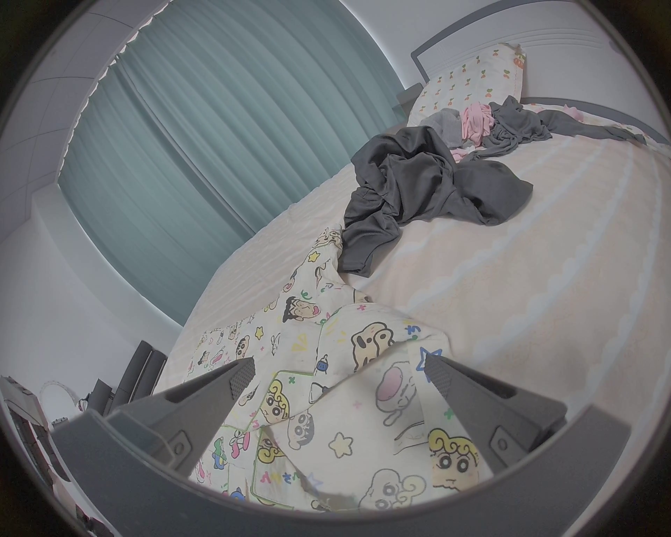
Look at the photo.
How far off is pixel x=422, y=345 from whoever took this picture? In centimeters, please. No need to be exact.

14cm.

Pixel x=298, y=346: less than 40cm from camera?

Yes.

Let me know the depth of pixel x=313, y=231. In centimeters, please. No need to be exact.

49cm.

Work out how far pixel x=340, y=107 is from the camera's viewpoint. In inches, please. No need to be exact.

41in.

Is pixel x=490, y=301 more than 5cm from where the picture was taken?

Yes.

